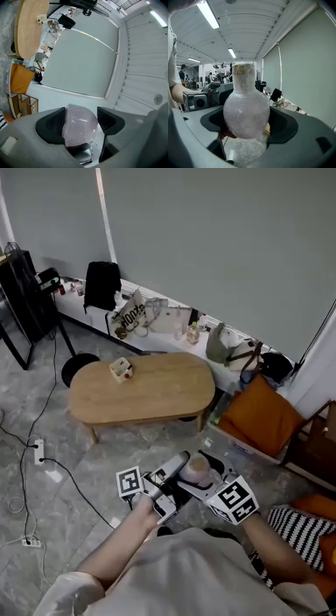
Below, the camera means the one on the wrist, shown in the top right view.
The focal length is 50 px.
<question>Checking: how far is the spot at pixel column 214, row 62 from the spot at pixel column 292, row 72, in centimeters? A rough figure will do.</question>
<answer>611</answer>
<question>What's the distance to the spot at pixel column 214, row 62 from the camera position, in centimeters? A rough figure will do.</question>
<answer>409</answer>
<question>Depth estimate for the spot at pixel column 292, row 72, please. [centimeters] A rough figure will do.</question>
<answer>114</answer>
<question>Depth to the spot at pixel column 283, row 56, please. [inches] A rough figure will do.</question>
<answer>56</answer>
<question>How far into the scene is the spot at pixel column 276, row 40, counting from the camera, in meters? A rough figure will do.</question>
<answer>1.41</answer>
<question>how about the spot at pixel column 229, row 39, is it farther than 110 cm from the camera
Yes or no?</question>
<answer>yes</answer>
